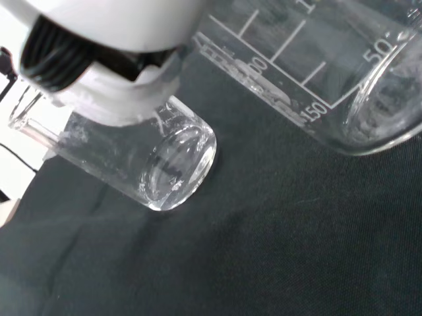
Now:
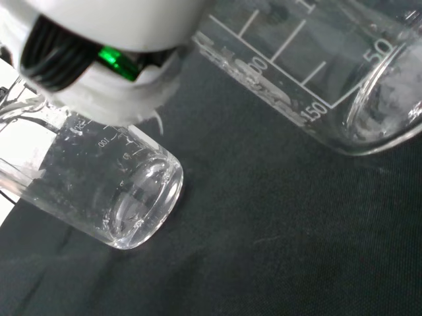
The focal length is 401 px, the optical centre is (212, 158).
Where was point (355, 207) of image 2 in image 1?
[394, 172]
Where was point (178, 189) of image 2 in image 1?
[212, 155]
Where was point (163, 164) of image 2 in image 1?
[196, 132]
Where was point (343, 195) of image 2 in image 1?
[381, 160]
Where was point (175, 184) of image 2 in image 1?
[209, 150]
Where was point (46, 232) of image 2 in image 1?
[75, 195]
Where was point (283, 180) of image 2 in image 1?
[320, 147]
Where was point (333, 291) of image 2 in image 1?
[374, 245]
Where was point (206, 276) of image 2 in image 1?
[247, 233]
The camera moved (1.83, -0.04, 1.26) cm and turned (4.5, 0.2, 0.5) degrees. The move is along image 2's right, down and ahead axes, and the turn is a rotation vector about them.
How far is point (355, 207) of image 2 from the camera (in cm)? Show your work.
In image 1: (394, 172)
Lens distortion: small
Without the rotation = (394, 172) rotated by (-4.5, -0.2, -0.5) degrees = (394, 202)
Parallax in x = 394 - 355 = 39 px
Pixels from centre = 394 - 212 = 182 px
Depth = (focal length * move right - pixels from centre * move ahead) / parallax = (401 * 1.83 - 182 * 1.26) / 39 = (733.83 - 229.32) / 39 = 504.51 / 39 = 12.9 cm
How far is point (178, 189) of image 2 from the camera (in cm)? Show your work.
In image 1: (212, 155)
Lens distortion: small
Without the rotation = (212, 155) rotated by (-4.5, -0.2, -0.5) degrees = (211, 187)
Parallax in x = 211 - 178 = 33 px
Pixels from centre = 211 - 212 = -1 px
Depth = (focal length * move right - pixels from centre * move ahead) / parallax = (401 * 1.83 - (-1) * 1.26) / 33 = (733.83 - (-1.26)) / 33 = 735.09 / 33 = 22.3 cm
